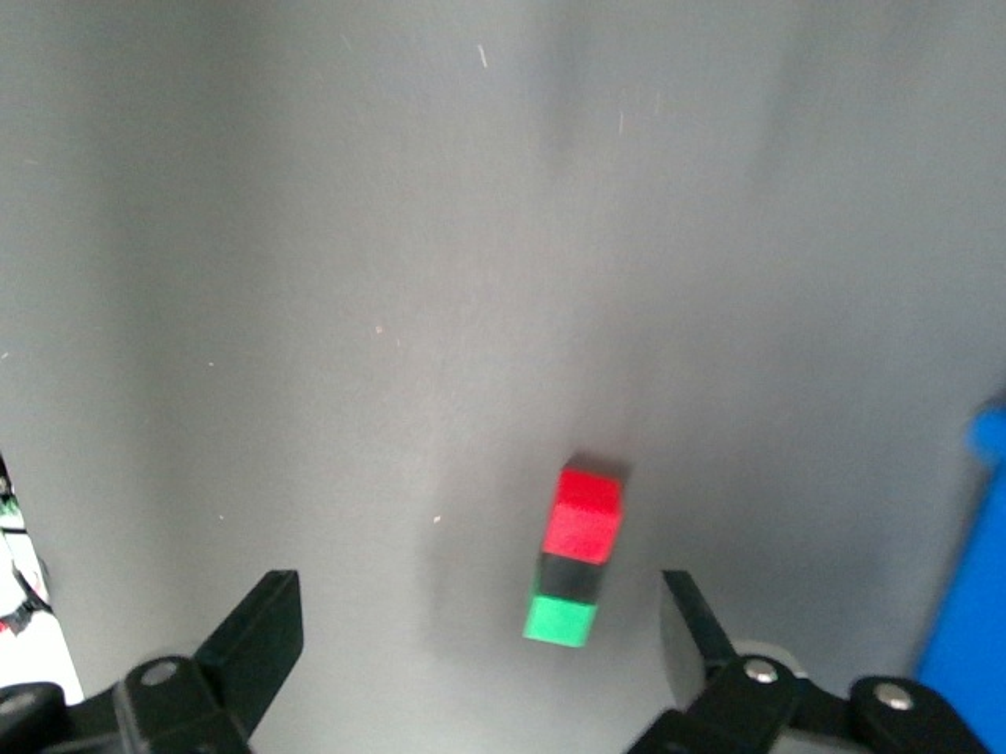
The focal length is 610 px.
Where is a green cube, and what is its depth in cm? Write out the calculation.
Location: (560, 621)
Edges: (528, 615), (590, 627)
Span in the image = sqrt((590 - 528)^2 + (627 - 615)^2) = 63 px
Actual span ≈ 3.9 cm
Depth = focal length * actual span / span in the image = 610 * 3.9 / 63 = 37.8 cm
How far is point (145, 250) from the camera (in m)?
0.331
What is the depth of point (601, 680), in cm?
42.8
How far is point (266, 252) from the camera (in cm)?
32.5
